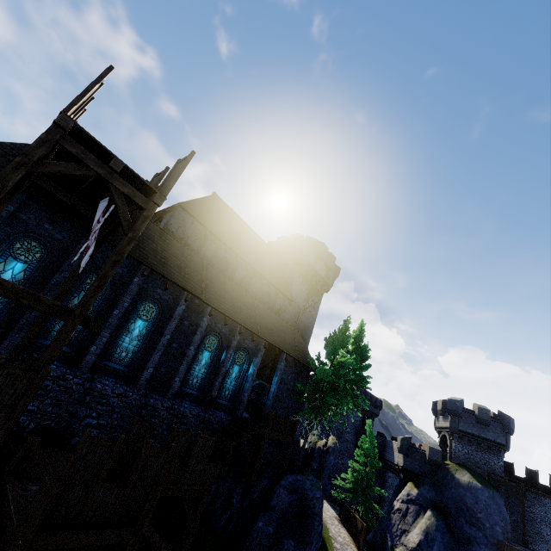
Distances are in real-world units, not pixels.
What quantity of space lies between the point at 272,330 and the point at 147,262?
12.2 meters

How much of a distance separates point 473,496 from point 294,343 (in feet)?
76.3

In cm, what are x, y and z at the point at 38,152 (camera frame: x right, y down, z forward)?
(-591, -306, 687)

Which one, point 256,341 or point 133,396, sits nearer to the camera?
point 133,396

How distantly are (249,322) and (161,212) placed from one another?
1112 centimetres

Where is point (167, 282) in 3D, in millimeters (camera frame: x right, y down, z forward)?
(-6330, 429, 16141)

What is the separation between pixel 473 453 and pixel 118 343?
3857 centimetres

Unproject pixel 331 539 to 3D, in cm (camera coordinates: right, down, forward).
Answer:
(483, 2297, 2398)

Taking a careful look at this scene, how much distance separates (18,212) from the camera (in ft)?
38.7

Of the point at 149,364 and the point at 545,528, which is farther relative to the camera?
the point at 545,528

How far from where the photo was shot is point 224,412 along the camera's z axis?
764 inches

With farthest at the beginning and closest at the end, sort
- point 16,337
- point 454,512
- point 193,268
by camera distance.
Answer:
point 454,512
point 193,268
point 16,337

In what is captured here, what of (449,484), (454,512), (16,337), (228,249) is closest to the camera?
(16,337)

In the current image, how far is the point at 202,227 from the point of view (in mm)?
22156

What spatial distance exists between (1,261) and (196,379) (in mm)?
11652

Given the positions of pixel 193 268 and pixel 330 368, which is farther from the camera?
pixel 330 368

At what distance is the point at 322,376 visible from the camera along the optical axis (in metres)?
22.9

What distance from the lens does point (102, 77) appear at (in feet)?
25.9

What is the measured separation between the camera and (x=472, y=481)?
2789cm

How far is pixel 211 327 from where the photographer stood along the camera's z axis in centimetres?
1888

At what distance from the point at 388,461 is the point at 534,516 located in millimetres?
15132

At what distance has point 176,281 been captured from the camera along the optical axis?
1666 cm

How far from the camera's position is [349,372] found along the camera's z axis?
23.5 metres
